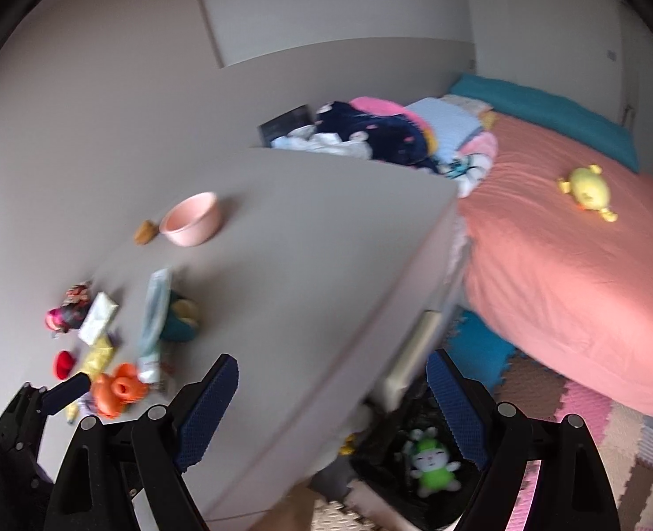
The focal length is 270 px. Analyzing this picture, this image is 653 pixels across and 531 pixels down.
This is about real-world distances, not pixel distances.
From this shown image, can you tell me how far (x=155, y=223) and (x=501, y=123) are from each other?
170.3 cm

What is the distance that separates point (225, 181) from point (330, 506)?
953 mm

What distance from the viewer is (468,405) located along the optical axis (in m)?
0.072

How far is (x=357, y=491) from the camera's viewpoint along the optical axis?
0.648m

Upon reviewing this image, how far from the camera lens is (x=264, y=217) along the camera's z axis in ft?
1.224

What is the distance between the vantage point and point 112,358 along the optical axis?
254 mm

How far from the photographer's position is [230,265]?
317 millimetres

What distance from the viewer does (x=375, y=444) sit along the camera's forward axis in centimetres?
57.6

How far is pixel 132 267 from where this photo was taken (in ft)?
1.241

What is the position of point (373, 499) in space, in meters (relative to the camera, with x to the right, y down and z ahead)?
(0.150, 0.748, 0.619)

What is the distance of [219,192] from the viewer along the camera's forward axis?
473mm

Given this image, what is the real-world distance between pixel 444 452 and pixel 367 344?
679 mm

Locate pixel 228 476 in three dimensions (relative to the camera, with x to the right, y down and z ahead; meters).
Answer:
(-0.078, 0.162, 0.153)

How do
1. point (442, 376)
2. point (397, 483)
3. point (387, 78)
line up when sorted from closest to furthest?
1. point (442, 376)
2. point (397, 483)
3. point (387, 78)

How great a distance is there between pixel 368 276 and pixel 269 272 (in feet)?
0.355

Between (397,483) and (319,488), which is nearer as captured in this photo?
(397,483)

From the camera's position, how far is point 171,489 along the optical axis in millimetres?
39

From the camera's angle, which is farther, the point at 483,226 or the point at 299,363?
the point at 483,226

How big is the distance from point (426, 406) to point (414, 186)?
0.644m

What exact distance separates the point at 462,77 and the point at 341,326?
2.113m

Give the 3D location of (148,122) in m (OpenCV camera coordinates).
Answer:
(-0.364, -0.300, 0.409)

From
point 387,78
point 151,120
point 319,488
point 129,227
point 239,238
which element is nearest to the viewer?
point 239,238

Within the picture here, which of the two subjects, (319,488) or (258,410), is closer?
(258,410)
